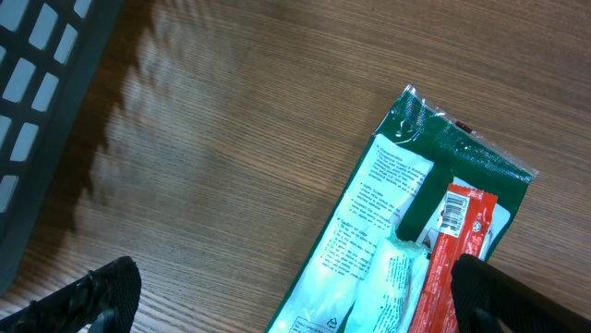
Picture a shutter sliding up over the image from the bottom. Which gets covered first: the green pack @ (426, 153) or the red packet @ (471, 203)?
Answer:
the red packet
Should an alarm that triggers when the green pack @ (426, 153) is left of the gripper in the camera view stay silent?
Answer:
yes
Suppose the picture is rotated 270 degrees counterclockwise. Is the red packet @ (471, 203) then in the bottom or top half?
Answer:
bottom
